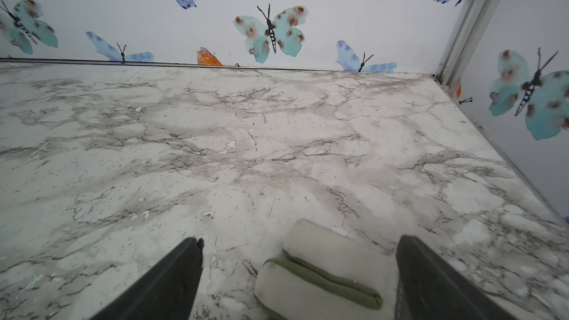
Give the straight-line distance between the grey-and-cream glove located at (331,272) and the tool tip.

My estimate: 8.4 cm.

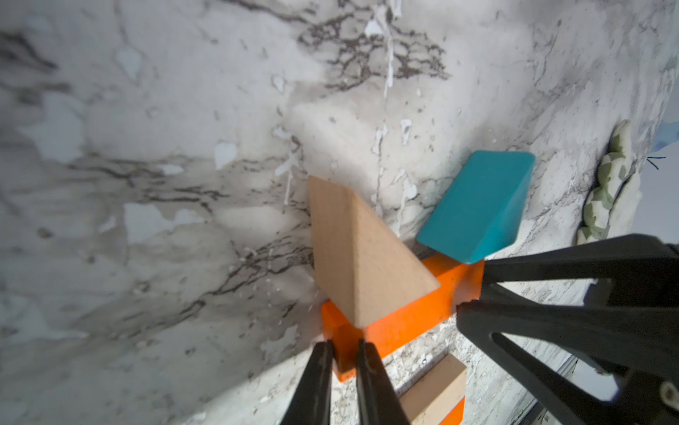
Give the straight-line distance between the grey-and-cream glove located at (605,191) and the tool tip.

My estimate: 36.1 cm.

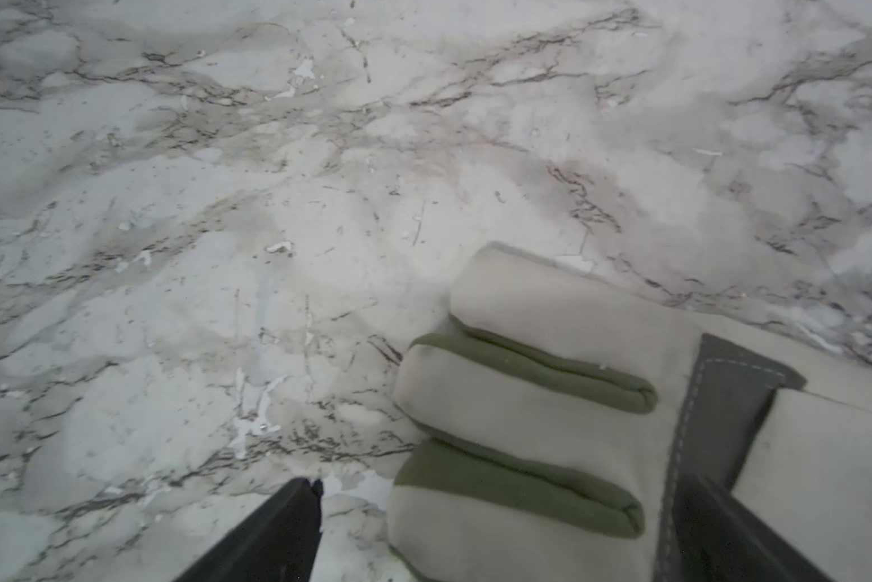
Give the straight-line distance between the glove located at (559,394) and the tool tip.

My estimate: 4.6 cm.

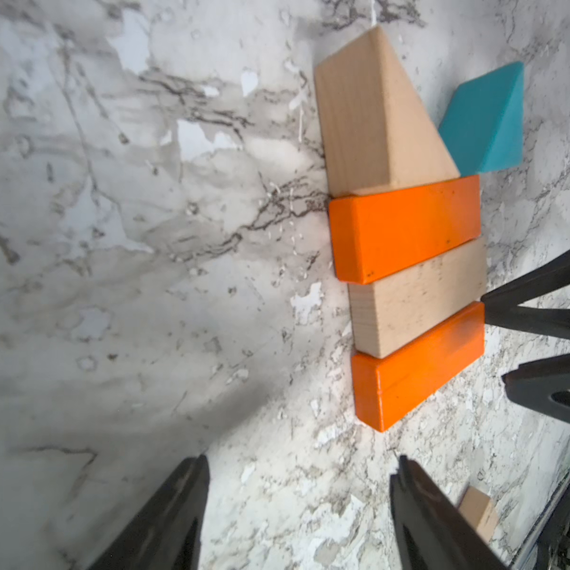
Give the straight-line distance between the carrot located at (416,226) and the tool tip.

My estimate: 9.1 cm.

